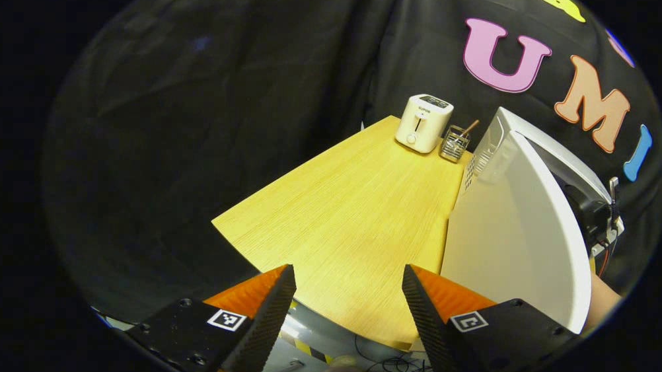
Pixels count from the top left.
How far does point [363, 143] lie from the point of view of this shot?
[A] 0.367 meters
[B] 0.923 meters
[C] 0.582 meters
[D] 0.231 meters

C

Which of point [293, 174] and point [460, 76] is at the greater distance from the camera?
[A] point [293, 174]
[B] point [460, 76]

B

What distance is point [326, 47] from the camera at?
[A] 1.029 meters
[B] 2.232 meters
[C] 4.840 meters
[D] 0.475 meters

D

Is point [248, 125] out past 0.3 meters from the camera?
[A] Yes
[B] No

A

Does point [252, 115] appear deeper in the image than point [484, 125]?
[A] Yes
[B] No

B

